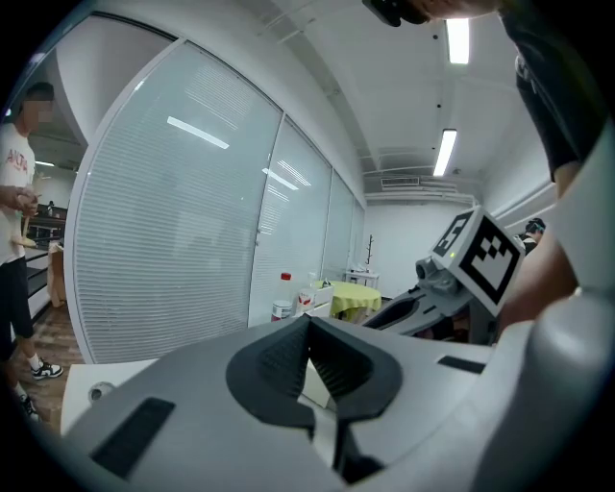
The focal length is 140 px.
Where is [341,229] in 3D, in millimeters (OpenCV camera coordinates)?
(590, -292, 2437)

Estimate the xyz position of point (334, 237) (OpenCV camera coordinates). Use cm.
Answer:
(43.4, -13.1, 224.4)

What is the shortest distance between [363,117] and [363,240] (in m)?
2.814

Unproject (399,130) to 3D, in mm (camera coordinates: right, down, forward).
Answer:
(1667, -2107, 1943)

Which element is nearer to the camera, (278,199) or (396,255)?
(278,199)

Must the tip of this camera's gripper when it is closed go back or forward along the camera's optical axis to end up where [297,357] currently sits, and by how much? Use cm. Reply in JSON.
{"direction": "back", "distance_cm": 2.8}

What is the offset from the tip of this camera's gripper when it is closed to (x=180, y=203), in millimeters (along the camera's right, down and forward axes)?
(-702, -289, 516)

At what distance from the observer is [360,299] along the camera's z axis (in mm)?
1210

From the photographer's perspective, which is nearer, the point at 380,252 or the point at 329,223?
the point at 329,223

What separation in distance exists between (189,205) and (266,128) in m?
0.912

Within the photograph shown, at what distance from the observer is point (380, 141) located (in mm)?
2360

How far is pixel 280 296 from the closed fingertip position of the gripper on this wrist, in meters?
0.369

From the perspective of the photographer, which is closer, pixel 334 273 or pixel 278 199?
pixel 278 199

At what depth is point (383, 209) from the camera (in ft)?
11.952

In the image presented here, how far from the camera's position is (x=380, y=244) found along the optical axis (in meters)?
3.552

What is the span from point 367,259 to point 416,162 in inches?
105.05

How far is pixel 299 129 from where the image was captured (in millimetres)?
1340

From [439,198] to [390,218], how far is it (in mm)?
1378

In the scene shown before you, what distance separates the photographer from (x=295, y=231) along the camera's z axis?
144.7 cm

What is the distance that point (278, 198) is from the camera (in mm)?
1222

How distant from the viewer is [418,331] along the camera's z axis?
94mm

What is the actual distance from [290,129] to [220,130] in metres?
0.797

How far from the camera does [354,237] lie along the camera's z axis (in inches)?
121.55

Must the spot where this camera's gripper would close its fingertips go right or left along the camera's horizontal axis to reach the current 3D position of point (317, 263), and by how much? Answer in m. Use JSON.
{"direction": "right", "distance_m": 0.126}

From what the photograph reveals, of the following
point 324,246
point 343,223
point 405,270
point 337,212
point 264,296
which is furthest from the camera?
point 405,270

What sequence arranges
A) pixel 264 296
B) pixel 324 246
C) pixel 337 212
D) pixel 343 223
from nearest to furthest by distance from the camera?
pixel 264 296, pixel 324 246, pixel 337 212, pixel 343 223

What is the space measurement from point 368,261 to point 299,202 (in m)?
2.836
